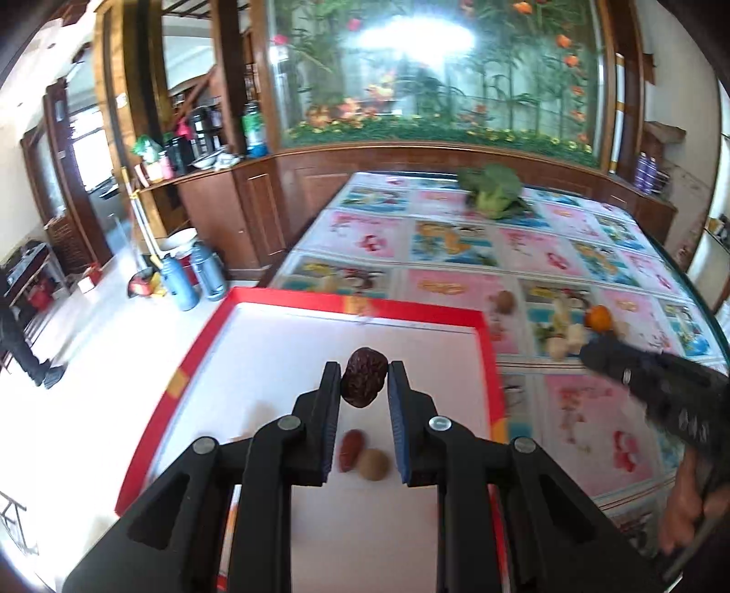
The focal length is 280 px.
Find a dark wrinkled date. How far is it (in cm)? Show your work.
Position in the image: (363, 379)
Edge pixels: (354, 406), (374, 349)
Size in the image = sqrt((374 - 354)^2 + (406 - 349)^2) = 60 px
Real size ≈ 2.7 cm
Distance from the camera = focal length * real size / size in the image = 280 * 2.7 / 60 = 12.6 cm
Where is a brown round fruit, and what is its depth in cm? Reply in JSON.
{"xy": [373, 464], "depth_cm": 15.5}
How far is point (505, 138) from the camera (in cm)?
106.6
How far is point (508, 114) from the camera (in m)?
1.007
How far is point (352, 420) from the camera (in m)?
0.198
